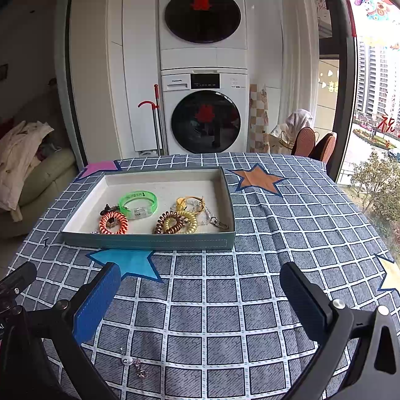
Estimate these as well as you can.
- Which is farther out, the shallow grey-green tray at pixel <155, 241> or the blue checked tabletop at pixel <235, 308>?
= shallow grey-green tray
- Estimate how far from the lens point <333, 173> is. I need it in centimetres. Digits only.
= 100.4
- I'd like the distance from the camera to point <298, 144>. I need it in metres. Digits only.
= 0.828
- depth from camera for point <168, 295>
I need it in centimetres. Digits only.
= 21.3
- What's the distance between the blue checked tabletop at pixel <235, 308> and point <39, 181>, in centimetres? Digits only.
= 111.0
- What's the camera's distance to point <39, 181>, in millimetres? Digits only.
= 760
